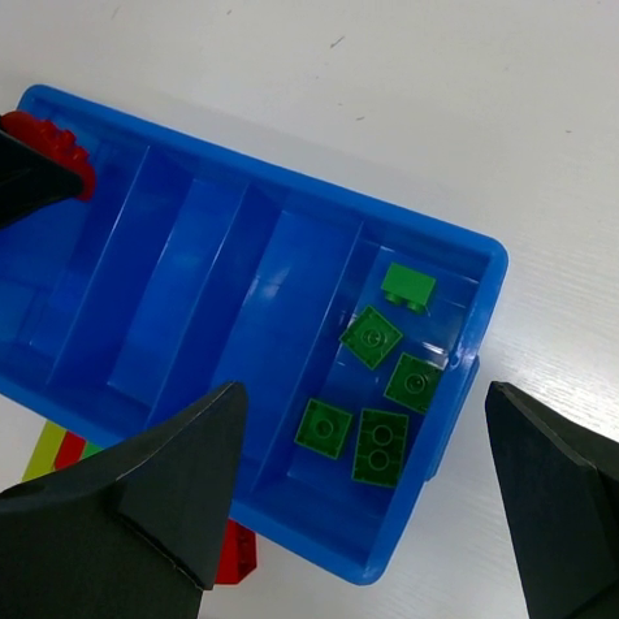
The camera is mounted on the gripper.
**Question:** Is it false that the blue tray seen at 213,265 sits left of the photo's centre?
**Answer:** no

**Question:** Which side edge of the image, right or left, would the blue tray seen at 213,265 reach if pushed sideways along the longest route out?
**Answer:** right

